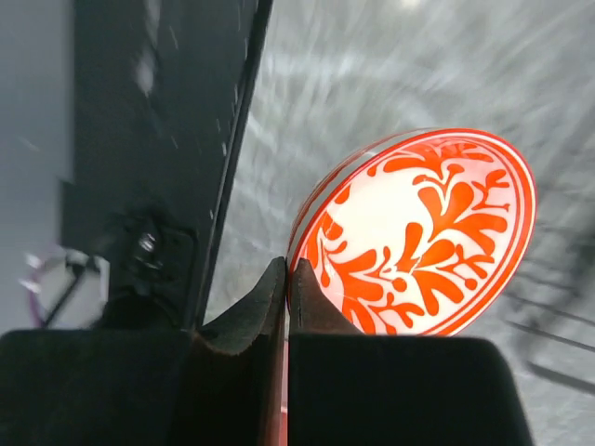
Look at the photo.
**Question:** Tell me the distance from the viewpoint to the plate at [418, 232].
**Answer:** About 16.8 cm

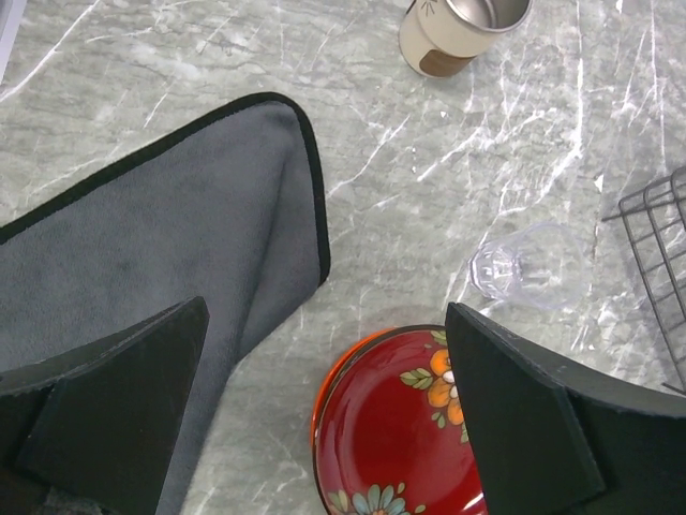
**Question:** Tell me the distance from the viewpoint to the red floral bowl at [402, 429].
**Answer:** About 30.1 cm

